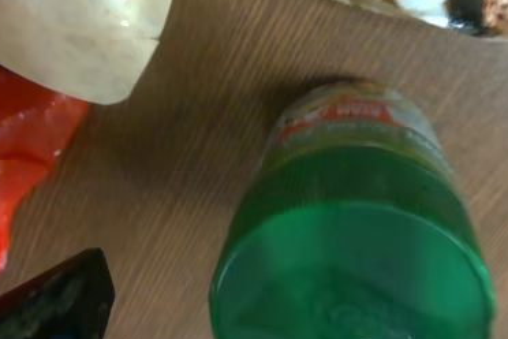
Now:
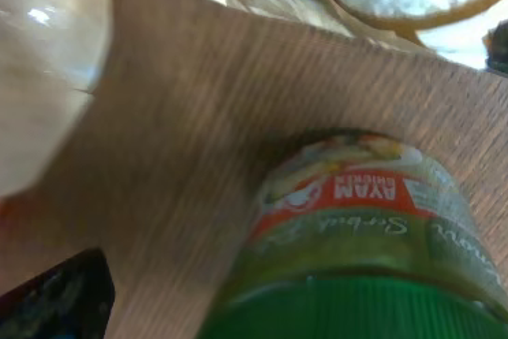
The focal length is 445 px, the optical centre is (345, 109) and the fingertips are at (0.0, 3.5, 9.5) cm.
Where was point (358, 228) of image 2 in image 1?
[353, 129]
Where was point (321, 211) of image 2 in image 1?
[327, 121]
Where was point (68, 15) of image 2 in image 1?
out of view
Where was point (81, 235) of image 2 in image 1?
[131, 163]
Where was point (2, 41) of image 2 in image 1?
[98, 0]
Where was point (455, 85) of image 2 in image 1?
[428, 44]
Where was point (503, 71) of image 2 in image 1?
[460, 30]
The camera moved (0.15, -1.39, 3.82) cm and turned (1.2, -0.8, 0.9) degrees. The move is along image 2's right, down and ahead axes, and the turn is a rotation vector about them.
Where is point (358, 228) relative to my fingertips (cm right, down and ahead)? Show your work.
Match in image 1: (353, 129)
Lens distortion: small
Corrected for the turn = (353, 129) rotated by (-1.2, 0.8, -0.9) degrees = (360, 138)
Disparity in y = 138 - 228 = -90 px
Pixels from centre = 138 - 109 = 29 px
Depth = (focal length · move down - pixels from centre · move ahead) / disparity = (445 · (-1.39) - 29 · 3.82) / (-90) = (-618.55 - 110.78) / (-90) = -729.33 / (-90) = 8.1 cm
Right of the camera = (x - centre x) · depth / focal length = (358 - 345) · 8.1 / 445 = 0.2 cm
Down from the camera = (y - centre y) · depth / focal length = (228 - 109) · 8.1 / 445 = 2.2 cm
Offset = (right, down, depth) - fingertips = (0.2, 2.2, 8.1) - (0.0, 3.5, 9.5) = (0.2, -1.3, -1.4) cm
Between the fingers? maybe
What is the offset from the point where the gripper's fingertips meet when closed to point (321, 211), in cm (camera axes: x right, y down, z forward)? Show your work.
Match in image 1: (327, 121)
Lens distortion: small
Corrected for the turn = (327, 121) rotated by (-1.2, 0.8, -0.9) degrees = (333, 131)
Disparity in y = 131 - 211 = -80 px
Pixels from centre = 131 - 109 = 22 px
Depth = (focal length · move down - pixels from centre · move ahead) / disparity = (445 · (-1.39) - 22 · 3.82) / (-80) = (-618.55 - 84.04) / (-80) = -702.59 / (-80) = 8.8 cm
Right of the camera = (x - centre x) · depth / focal length = (321 - 345) · 8.8 / 445 = -0.5 cm
Down from the camera = (y - centre y) · depth / focal length = (211 - 109) · 8.8 / 445 = 2.0 cm
Offset = (right, down, depth) - fingertips = (-0.5, 2.0, 8.8) - (0.0, 3.5, 9.5) = (-0.5, -1.5, -0.7) cm
Between the fingers? maybe
